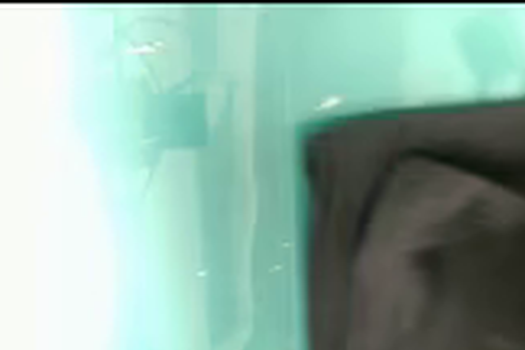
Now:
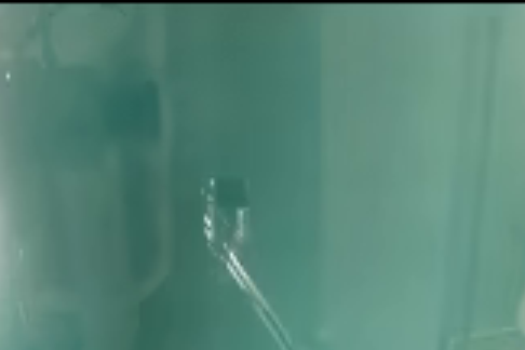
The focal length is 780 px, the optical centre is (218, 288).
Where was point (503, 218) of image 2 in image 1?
out of view
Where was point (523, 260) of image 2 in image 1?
out of view
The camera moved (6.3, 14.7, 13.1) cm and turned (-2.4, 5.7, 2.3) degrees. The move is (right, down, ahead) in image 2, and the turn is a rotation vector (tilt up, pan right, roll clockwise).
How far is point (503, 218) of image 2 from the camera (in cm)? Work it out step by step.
In image 1: out of view, so can't triangulate
Estimated depth ≈ 33.1 cm
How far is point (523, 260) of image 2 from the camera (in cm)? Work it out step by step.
In image 1: out of view, so can't triangulate
Estimated depth ≈ 34.2 cm
